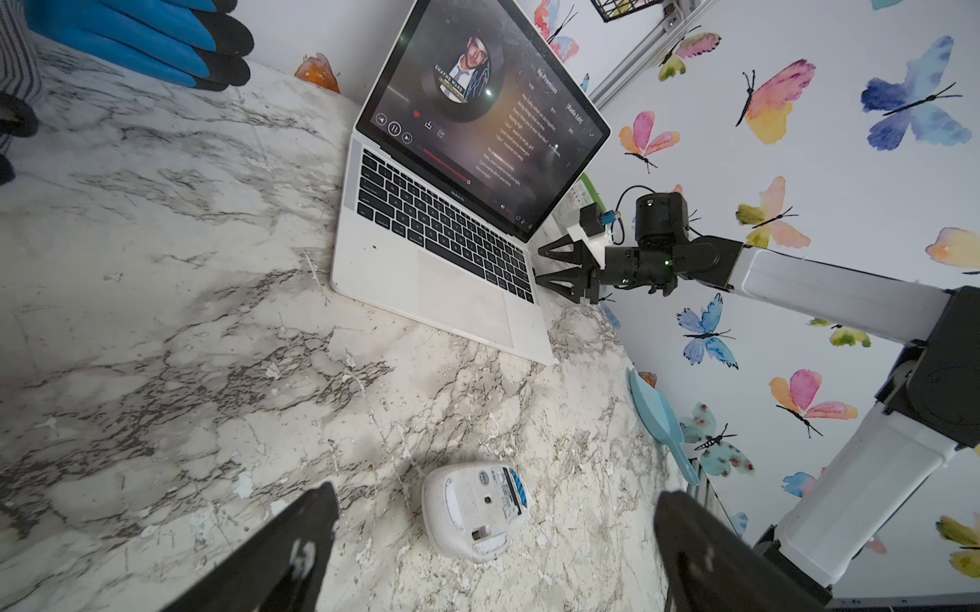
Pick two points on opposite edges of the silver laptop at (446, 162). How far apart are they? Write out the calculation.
Actual size ≈ 30.6 cm
Opposite edges: (351, 139), (566, 191)
Size in pixels = √((566 - 351)² + (191 - 139)²) = 221 px
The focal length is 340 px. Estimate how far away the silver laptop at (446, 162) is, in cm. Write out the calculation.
Distance from the camera = focal length × actual size / size in pixels = 340 × 30.6 / 221 = 47.1 cm
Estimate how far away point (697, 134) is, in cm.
65.2
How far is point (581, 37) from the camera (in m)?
0.567
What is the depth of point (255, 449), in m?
0.205
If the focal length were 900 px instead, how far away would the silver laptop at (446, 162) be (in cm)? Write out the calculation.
Distance from the camera = focal length × actual size / size in pixels = 900 × 30.6 / 221 = 124.6 cm
